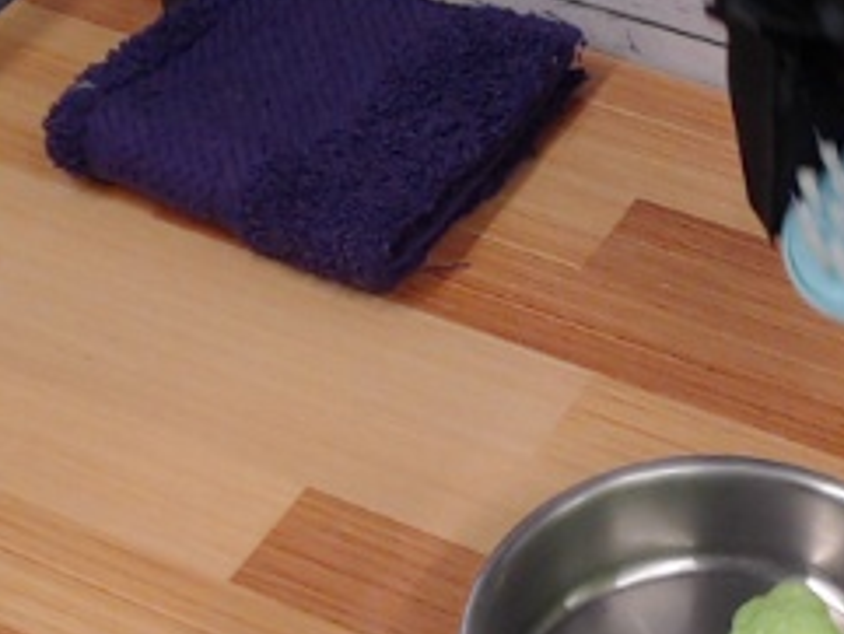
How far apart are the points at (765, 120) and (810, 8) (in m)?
0.024
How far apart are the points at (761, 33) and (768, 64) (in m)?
0.007
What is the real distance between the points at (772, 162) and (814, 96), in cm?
1.7
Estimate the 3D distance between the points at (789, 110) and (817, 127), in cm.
1.2
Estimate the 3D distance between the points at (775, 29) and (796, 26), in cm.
0.5
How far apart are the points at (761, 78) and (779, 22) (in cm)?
1.2
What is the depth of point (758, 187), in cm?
44.0
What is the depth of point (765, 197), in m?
0.440
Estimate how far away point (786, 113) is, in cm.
42.8
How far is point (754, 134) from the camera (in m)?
0.431
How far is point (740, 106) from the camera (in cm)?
43.0
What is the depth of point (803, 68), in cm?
42.5
